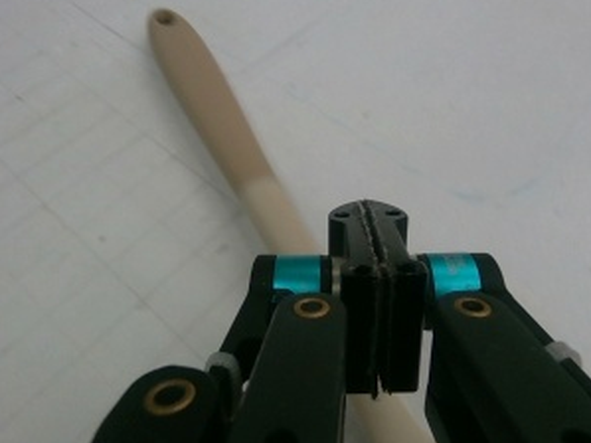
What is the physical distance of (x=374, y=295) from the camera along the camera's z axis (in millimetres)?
74

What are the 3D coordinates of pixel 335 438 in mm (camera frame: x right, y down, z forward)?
(4, 23, 45)

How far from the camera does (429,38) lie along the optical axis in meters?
0.213

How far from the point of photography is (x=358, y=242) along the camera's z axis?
8.4 cm

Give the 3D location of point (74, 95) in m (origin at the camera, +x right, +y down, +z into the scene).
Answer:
(-0.097, -0.055, 0.195)

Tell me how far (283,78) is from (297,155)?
0.046 meters

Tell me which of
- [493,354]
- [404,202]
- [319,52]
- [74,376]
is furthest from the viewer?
[319,52]

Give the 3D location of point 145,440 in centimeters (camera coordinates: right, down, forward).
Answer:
(-1.7, 2.5, 4.9)

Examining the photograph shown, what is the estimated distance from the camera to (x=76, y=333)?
142mm

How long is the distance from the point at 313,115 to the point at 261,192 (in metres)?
0.049

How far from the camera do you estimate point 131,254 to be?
155mm

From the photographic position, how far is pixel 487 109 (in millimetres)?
189

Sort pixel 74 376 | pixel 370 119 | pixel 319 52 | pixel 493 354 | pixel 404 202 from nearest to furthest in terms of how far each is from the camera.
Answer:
1. pixel 493 354
2. pixel 74 376
3. pixel 404 202
4. pixel 370 119
5. pixel 319 52

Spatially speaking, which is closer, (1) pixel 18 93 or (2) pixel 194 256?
(2) pixel 194 256

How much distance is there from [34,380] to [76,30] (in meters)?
0.168

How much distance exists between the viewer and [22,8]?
0.744ft

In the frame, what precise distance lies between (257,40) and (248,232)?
0.108 metres

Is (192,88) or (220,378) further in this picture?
(192,88)

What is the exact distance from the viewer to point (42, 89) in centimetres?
19.7

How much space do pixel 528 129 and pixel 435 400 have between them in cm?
15.5

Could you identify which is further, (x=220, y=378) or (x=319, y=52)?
(x=319, y=52)

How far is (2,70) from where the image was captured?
0.668 ft

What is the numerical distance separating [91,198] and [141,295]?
46 millimetres
